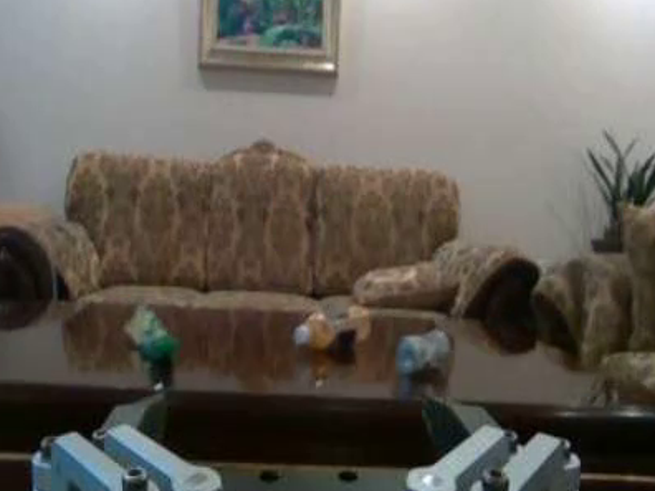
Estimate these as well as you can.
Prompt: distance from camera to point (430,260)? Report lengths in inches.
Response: 111.2 in

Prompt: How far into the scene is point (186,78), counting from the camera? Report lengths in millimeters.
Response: 3000 mm

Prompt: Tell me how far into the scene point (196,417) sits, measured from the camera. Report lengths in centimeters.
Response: 92.8 cm

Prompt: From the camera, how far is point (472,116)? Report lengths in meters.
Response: 3.231 m

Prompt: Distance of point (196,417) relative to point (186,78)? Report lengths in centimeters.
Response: 235.2 cm

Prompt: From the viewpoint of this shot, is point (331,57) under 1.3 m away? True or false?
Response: false

